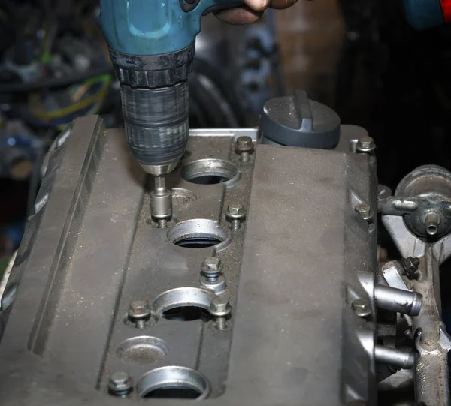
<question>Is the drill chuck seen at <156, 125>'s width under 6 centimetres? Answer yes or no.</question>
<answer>Yes.</answer>
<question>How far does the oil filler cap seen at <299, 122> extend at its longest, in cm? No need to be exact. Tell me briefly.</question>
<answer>Probably 6 centimetres.</answer>
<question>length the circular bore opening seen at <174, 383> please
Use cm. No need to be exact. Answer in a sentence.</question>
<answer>I'd guess 4 centimetres.</answer>
